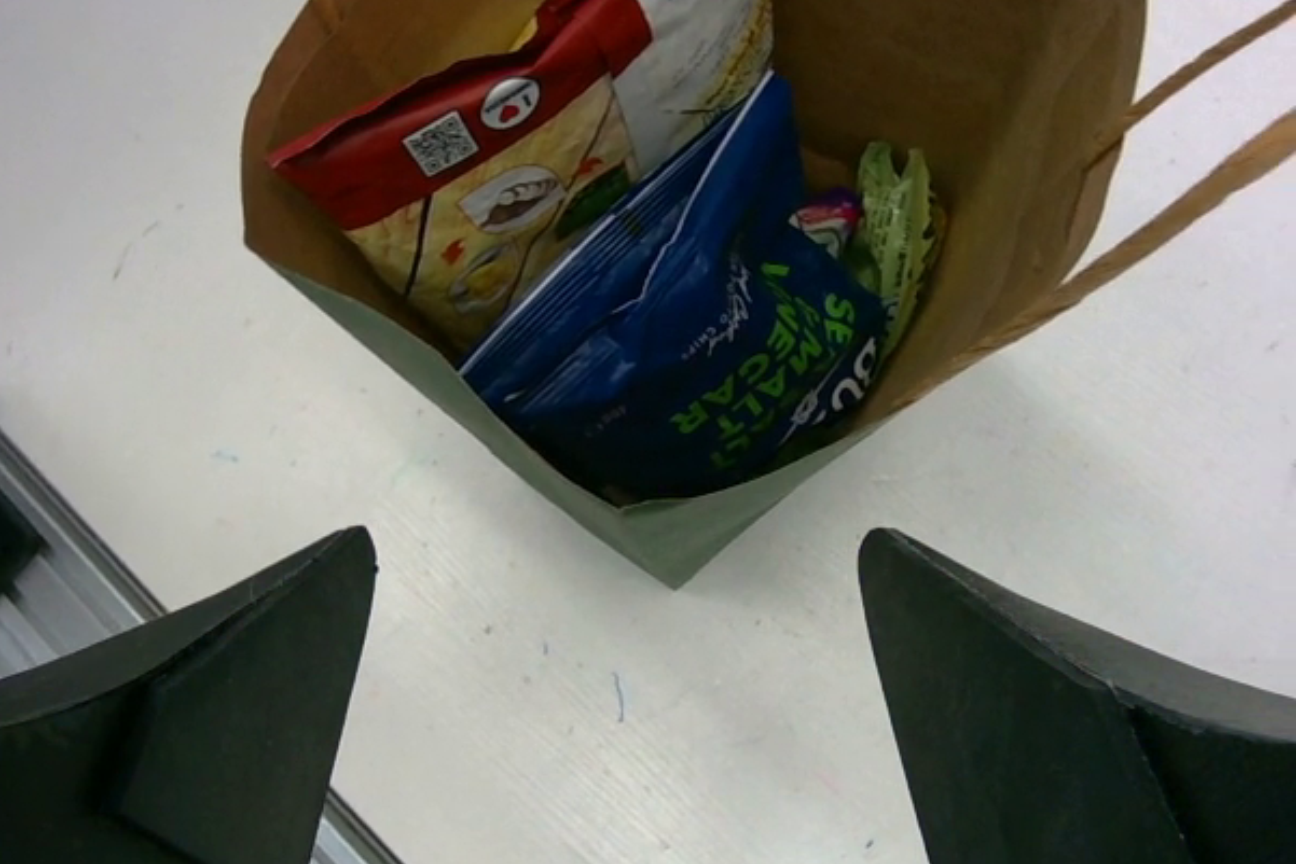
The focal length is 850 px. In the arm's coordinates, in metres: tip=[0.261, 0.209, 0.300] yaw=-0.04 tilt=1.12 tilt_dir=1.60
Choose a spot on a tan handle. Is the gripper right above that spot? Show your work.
Tan handle: pixel (1212, 194)
Where the gripper would land: (705, 615)
Error right in the image ≈ 0.077 m
Error up in the image ≈ 0.032 m
Image right, in the arm's axes = (cos(yaw), sin(yaw)) = (cos(-0.04), sin(-0.04)) = (0.999, -0.040)
Image up, in the arm's axes = (-sin(yaw), cos(yaw)) = (0.040, 0.999)
Move = error right × image right + error up × image up = 0.077 × (0.999, -0.040) + 0.032 × (0.040, 0.999) = (0.078, 0.029) m
Target = tip + move = (0.261, 0.209) + (0.078, 0.029) = (0.339, 0.238) m
Distance to move = √(0.078² + 0.029²) = 0.083 m
Lined up (within 0.02 m)? 0.083 ≥ 0.02, so no
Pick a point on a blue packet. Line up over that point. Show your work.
Blue packet: pixel (699, 335)
Where the gripper would land: (705, 615)
Error right in the image ≈ 0.011 m
Error up in the image ≈ 0.071 m
Image right, in the arm's axes = (cos(yaw), sin(yaw)) = (cos(-0.04), sin(-0.04)) = (0.999, -0.040)
Image up, in the arm's axes = (-sin(yaw), cos(yaw)) = (0.040, 0.999)
Move = error right × image right + error up × image up = 0.011 × (0.999, -0.040) + 0.071 × (0.040, 0.999) = (0.014, 0.070) m
Target = tip + move = (0.261, 0.209) + (0.014, 0.070) = (0.275, 0.279) m
Distance to move = √(0.014² + 0.070²) = 0.071 m
Already lined up (within 0.02 m)? 0.071 ≥ 0.02, so no
